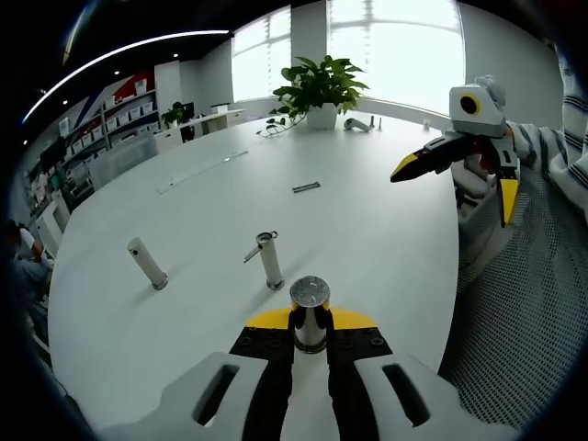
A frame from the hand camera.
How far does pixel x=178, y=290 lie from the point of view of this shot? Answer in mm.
The depth is 174 millimetres.
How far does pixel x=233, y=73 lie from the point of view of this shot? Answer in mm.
The depth is 2854 millimetres.
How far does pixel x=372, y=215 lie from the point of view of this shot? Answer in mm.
The depth is 279 millimetres.
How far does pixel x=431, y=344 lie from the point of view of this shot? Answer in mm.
The depth is 125 millimetres.
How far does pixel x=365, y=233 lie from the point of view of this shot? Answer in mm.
The depth is 247 millimetres.
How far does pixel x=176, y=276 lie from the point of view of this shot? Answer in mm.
The depth is 189 millimetres.
